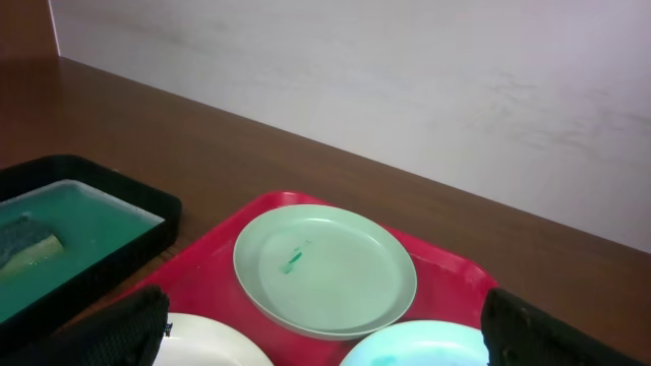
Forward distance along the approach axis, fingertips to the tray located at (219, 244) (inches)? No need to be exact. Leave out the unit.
9
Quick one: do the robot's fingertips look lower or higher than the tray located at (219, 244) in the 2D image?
lower
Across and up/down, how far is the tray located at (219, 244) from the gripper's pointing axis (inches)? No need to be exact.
4 left / 5 down
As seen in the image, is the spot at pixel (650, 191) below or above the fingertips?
above
